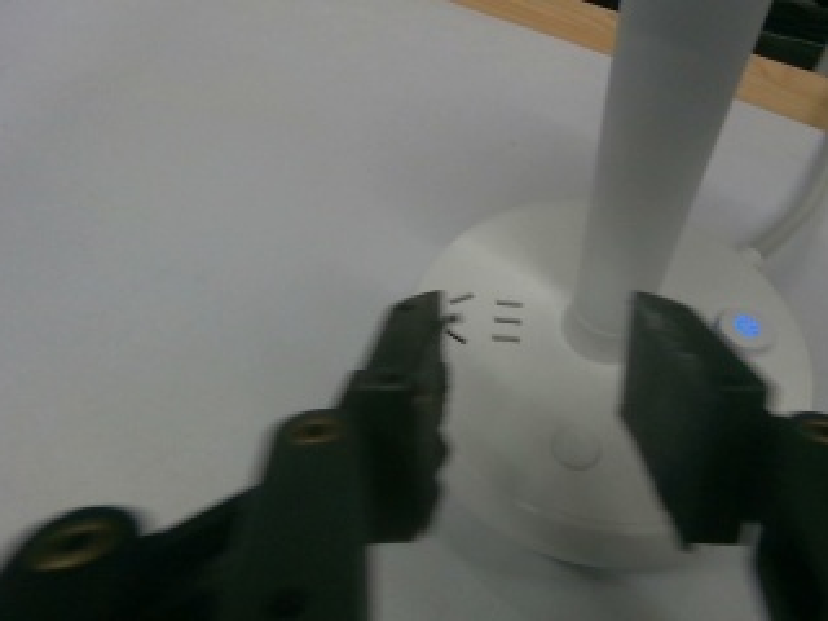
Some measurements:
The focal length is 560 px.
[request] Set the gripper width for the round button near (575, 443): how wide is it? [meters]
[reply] 0.012 meters
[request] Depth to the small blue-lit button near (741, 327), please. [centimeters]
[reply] 16.1 centimeters
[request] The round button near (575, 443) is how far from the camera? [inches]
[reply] 5.5 inches
